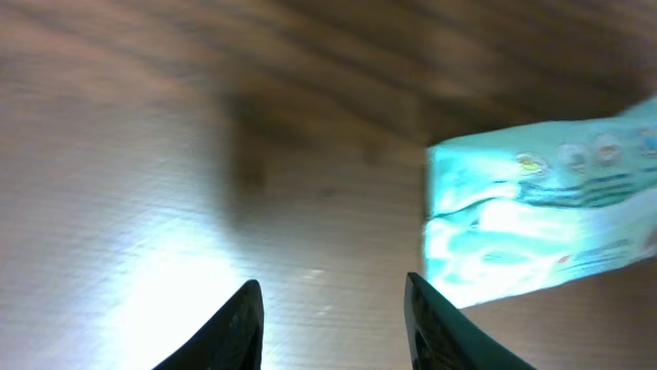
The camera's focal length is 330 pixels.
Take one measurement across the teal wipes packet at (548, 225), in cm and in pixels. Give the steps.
Actual size ≈ 7.1 cm
Edges: (529, 125), (560, 283)
Size in pixels = sqrt((560 - 529)^2 + (283 - 125)^2) = 161 px
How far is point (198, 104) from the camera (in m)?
0.12
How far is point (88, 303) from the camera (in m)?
0.12
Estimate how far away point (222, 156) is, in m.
0.12
